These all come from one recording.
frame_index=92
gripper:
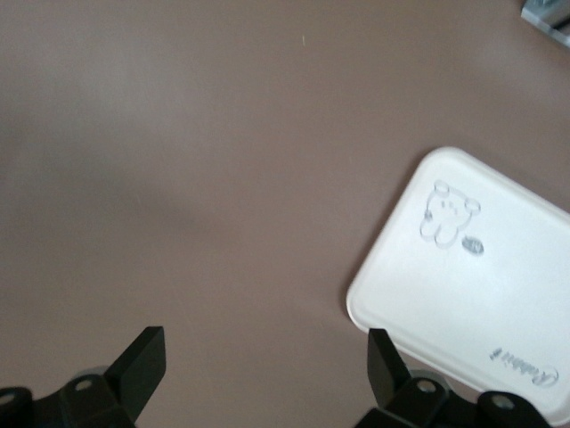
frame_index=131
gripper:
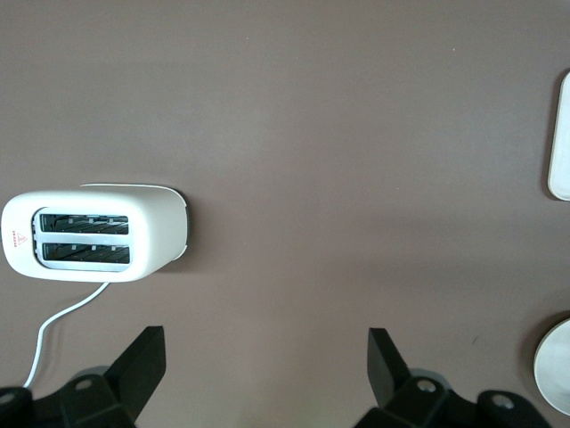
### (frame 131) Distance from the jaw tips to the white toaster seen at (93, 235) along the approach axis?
Approx. 33.4 centimetres

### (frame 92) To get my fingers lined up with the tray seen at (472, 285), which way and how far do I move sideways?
Right by 21.1 centimetres

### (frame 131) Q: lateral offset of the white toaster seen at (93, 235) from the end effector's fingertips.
Left by 27.1 centimetres

